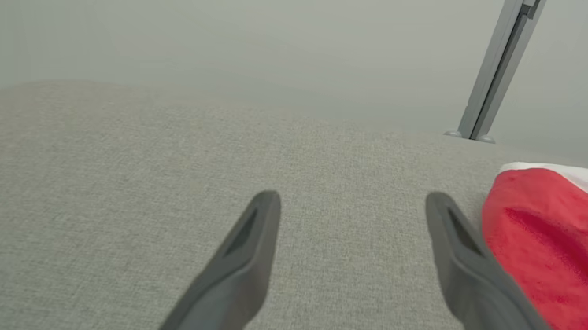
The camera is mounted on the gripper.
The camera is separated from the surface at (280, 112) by 446 mm.
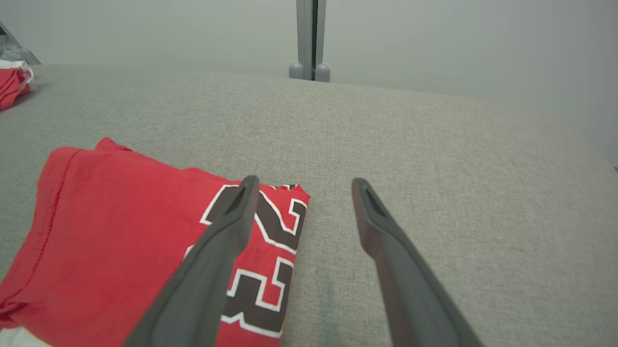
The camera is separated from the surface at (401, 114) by 299 mm.
